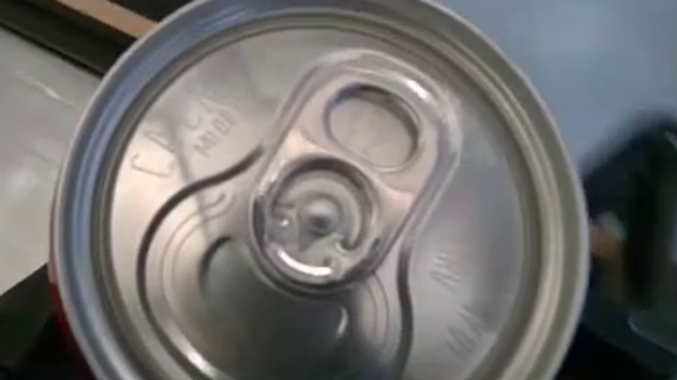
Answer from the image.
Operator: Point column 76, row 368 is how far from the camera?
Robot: ~6.9 cm
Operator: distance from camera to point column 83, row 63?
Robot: ~26.5 cm
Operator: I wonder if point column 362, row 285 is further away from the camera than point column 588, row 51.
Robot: no
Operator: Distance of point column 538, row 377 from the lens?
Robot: ~6.7 cm
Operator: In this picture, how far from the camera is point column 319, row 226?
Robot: ~6.6 cm
